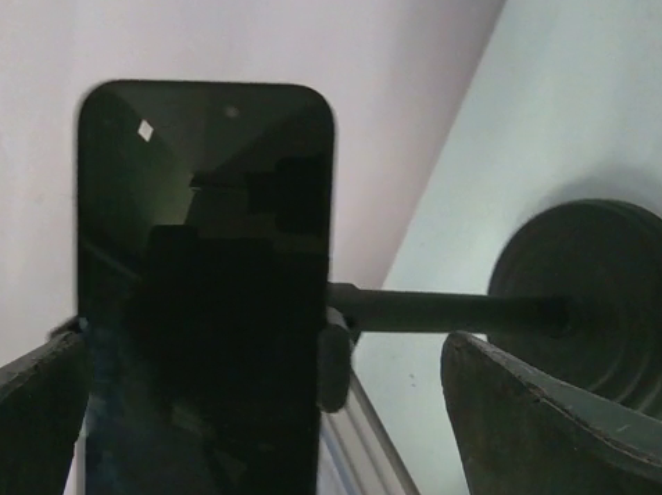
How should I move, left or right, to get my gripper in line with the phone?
Confirmed: left.
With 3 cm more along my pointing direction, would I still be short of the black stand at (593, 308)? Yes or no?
yes
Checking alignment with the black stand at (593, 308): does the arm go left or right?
Looks like right.
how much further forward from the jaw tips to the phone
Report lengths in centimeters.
4.5 cm along the approach axis.
